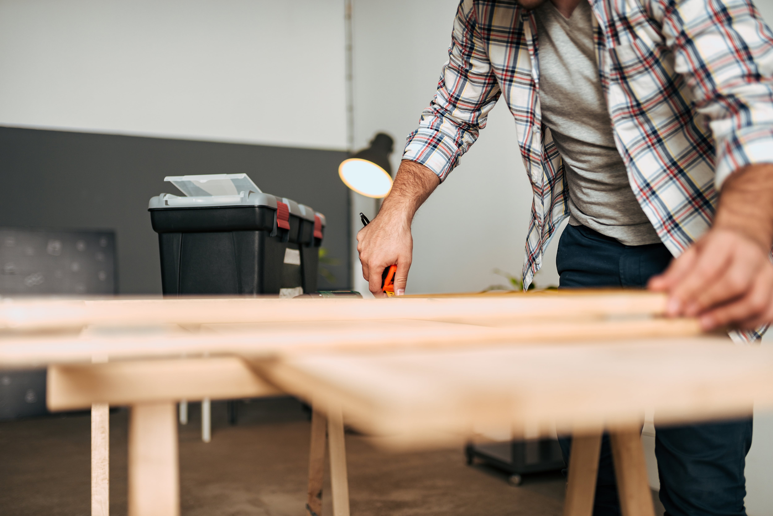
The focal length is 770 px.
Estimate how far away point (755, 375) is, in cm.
59.0
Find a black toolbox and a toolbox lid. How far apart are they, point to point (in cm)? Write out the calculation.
Black toolbox: pixel (235, 239), depth ≈ 152.9 cm
Toolbox lid: pixel (212, 192), depth ≈ 164.6 cm
Gap across the image ≈ 12.5 cm
Depth gap = 164.6 - 152.9 = 11.7 cm
Distance = √(gap across the image² + depth gap²) = √(12.5² + 11.7²) = 17.1 cm
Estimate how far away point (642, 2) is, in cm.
90.3
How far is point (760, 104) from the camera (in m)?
0.790
